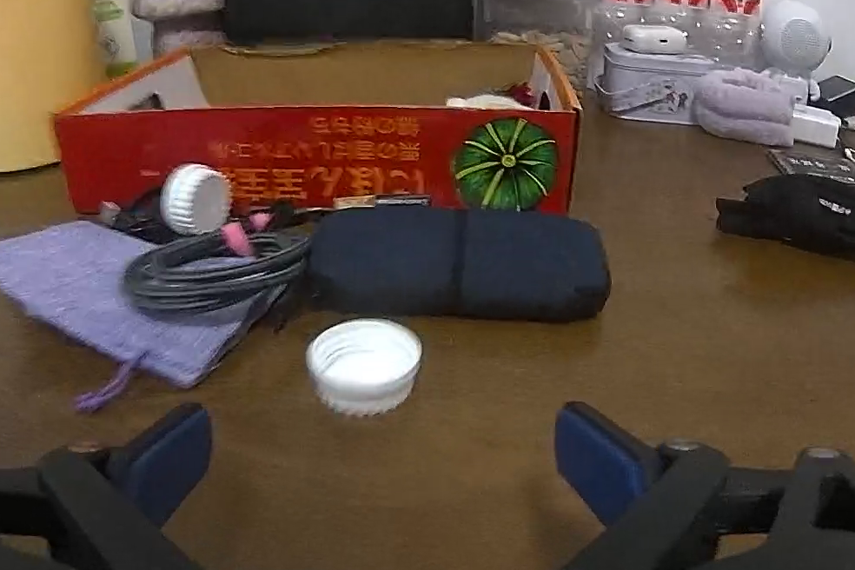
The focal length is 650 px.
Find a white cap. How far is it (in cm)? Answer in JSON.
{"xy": [363, 357], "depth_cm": 23.8}
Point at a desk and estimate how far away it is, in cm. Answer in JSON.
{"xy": [737, 351], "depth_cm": 25.2}
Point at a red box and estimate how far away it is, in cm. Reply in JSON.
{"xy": [320, 138], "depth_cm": 35.4}
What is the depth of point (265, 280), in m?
0.265
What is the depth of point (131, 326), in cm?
25.9
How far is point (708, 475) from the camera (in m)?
0.082
